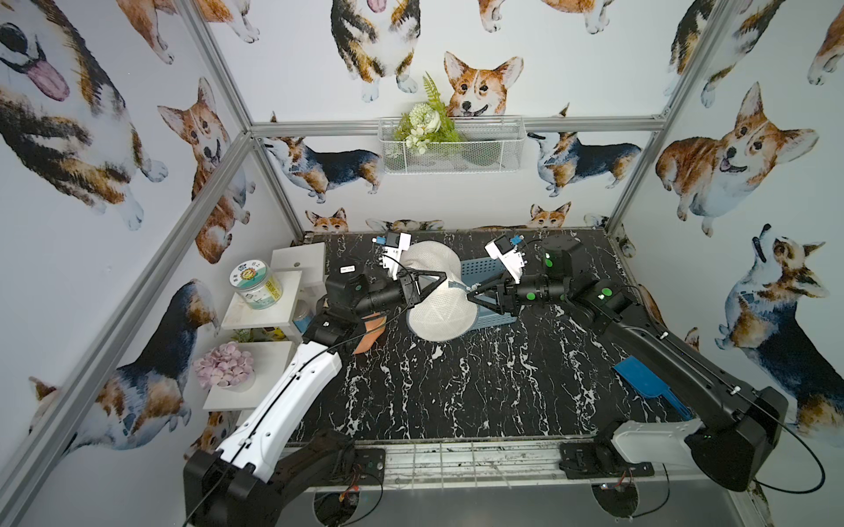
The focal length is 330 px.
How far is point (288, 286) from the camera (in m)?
0.80
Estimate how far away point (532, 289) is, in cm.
60.0
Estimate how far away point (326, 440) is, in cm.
65.0
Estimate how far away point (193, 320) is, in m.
0.72
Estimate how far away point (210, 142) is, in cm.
79.4
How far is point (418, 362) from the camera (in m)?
0.92
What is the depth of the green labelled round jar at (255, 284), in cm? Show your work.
True size ≈ 9.9 cm
Edges: (239, 301), (271, 268)
Apparent size = √((271 - 239)² + (301 - 268)²) = 46 px
Distance = focal length × true size / apparent size = 330 × 9.9 / 46 = 71.0 cm
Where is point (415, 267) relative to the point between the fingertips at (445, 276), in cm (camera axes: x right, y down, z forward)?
-5.9, -1.8, -1.5
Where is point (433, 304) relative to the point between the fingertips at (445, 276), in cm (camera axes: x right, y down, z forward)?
-2.4, 5.9, 1.4
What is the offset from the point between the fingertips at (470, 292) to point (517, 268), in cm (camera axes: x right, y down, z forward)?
8.3, -5.0, -5.4
